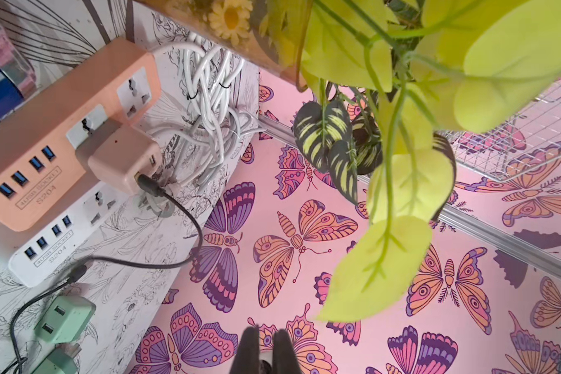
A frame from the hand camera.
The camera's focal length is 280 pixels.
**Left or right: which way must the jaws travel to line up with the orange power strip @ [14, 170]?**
Left.

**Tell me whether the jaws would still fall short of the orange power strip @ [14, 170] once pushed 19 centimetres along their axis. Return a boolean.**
False

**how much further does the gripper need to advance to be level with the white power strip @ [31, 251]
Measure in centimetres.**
~10.3 centimetres.

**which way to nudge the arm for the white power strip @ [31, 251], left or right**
Left.

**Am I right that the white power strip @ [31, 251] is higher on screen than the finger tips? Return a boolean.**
True.

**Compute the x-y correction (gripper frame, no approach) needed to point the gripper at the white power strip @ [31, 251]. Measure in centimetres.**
Left: 17.6 centimetres, down: 4.6 centimetres.

